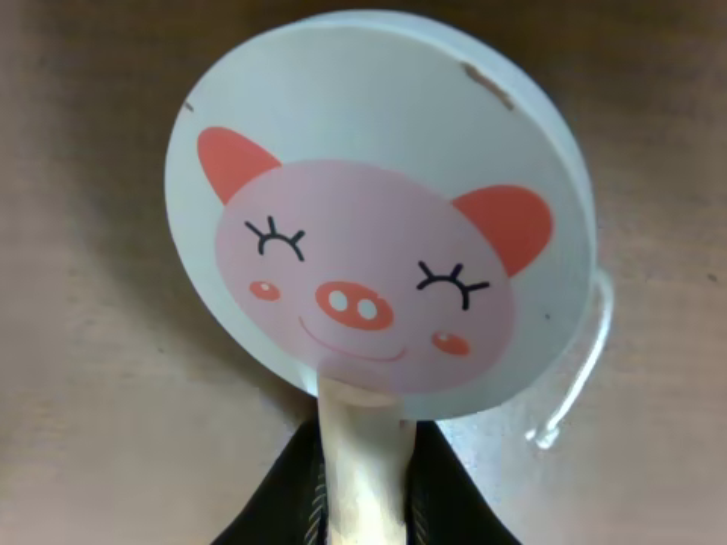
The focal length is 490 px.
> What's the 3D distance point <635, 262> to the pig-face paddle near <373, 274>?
47mm
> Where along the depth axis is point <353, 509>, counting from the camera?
78mm
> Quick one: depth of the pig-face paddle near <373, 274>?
54mm
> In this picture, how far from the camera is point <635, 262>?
77mm
